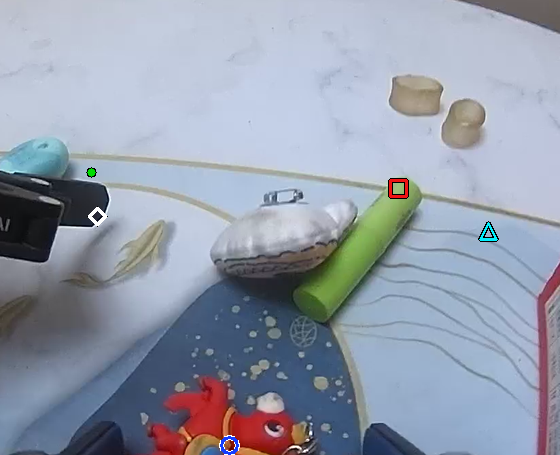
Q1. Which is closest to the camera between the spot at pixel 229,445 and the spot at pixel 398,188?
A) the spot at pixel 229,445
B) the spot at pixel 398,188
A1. A

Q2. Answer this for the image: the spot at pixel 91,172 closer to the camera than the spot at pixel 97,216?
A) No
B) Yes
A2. A

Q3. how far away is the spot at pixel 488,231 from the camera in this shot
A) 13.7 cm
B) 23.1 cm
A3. B

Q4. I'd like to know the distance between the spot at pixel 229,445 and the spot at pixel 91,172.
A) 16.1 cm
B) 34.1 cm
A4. A

